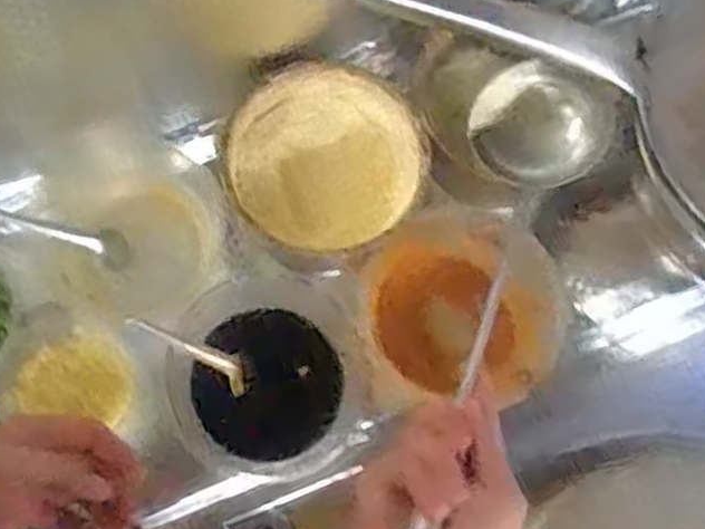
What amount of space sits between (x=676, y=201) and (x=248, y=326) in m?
0.38

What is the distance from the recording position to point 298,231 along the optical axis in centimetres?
80.4

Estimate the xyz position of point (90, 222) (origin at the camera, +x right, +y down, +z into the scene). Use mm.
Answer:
(-241, -38, 800)

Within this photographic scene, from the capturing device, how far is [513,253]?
800mm

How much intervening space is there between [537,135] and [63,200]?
16.32 inches

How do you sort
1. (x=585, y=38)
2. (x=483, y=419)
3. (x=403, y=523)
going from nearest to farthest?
(x=403, y=523) → (x=483, y=419) → (x=585, y=38)

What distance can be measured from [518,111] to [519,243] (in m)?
0.12

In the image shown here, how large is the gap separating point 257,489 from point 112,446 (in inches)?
9.39

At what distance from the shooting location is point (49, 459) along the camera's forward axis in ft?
1.73

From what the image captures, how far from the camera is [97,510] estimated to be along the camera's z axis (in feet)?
1.83

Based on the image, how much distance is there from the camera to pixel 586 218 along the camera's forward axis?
0.89 m

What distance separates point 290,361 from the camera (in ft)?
2.59

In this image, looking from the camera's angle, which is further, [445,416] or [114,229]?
[114,229]

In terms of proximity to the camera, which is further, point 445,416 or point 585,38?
point 585,38

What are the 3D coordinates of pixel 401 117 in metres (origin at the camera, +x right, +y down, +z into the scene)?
(0.043, -0.135, 0.826)

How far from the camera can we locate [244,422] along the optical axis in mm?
787

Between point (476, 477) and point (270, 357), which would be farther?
point (270, 357)

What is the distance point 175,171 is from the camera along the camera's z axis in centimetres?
81.8

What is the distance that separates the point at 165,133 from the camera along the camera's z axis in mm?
800

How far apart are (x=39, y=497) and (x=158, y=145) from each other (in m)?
0.37

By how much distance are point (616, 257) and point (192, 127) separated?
420 mm

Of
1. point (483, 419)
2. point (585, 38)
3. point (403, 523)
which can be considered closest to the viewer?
point (403, 523)

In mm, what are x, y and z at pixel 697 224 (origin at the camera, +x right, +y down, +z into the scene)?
(281, -33, 770)
